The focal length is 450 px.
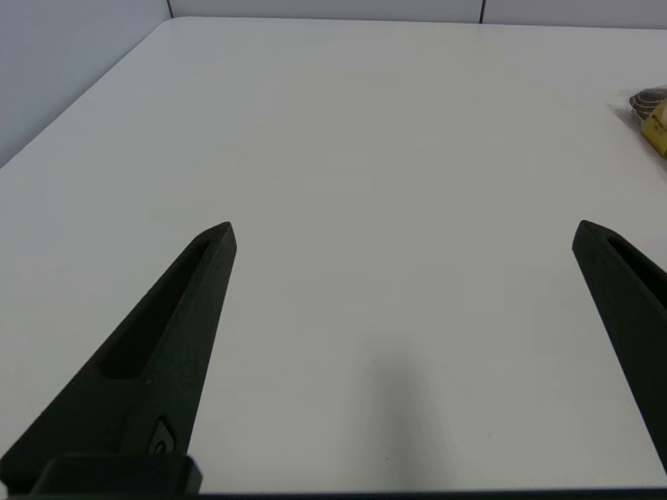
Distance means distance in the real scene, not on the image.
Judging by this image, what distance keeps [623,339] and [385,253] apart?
0.181 metres

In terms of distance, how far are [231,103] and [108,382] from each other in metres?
0.389

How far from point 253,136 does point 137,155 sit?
9.0 cm

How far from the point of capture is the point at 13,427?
207 millimetres

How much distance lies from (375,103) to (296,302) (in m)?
0.243

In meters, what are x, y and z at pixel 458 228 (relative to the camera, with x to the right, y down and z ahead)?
(0.081, -0.014, 0.282)

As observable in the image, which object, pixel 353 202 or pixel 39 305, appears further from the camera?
pixel 353 202

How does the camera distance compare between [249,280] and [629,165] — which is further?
[629,165]

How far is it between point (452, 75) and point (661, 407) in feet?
1.431

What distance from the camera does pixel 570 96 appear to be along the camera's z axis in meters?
0.413

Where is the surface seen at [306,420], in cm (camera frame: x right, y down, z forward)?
(-1.1, 7.5, 19.9)

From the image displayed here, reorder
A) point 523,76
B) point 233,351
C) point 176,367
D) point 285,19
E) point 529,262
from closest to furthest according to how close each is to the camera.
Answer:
point 176,367
point 233,351
point 529,262
point 523,76
point 285,19

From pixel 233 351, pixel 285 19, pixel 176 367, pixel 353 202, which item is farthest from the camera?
pixel 285 19

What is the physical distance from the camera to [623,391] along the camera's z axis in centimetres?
19.3

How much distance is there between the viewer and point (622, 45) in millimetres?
514

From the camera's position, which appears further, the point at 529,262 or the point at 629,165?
the point at 629,165

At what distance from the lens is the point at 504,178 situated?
32.1cm

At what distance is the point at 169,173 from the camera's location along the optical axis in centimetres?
34.4

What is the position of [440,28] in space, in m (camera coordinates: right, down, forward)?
(0.138, -0.283, 0.564)

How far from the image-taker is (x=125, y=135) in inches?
15.43

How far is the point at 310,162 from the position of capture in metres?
0.346

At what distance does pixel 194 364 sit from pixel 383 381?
5.22 inches

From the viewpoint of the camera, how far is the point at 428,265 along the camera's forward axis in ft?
0.855
